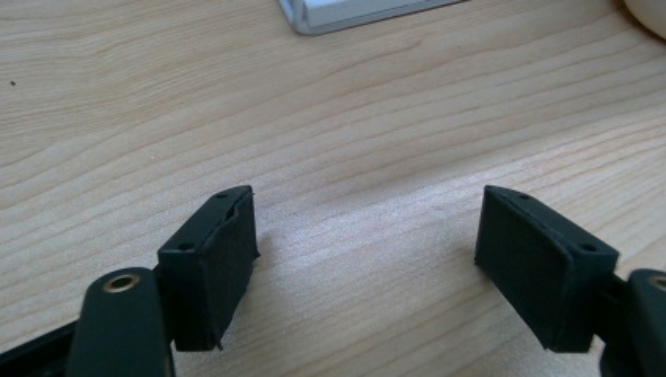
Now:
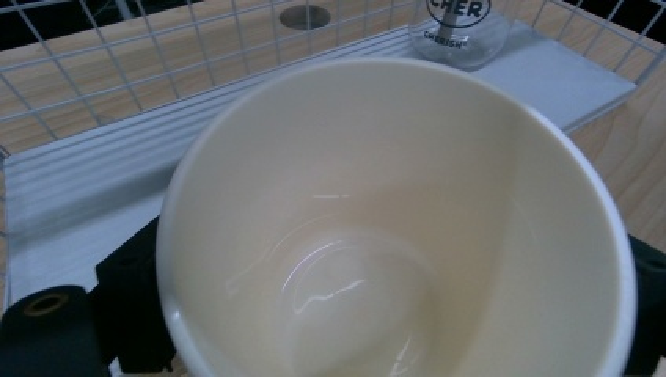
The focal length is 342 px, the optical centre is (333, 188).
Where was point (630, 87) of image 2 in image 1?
out of view
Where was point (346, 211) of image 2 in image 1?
out of view
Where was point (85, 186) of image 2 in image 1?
out of view
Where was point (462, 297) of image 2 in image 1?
out of view
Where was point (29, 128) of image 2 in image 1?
out of view
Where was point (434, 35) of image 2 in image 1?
out of view
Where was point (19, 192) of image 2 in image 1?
out of view
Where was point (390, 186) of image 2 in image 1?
out of view
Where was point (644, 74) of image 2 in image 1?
out of view
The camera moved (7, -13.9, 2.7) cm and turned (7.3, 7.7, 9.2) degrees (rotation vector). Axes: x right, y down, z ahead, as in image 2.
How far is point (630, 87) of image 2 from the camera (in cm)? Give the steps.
In image 1: out of view, so can't triangulate
Depth ≈ 24.6 cm
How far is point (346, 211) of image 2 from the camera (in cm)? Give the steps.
In image 1: out of view, so can't triangulate
Depth ≈ 12.9 cm
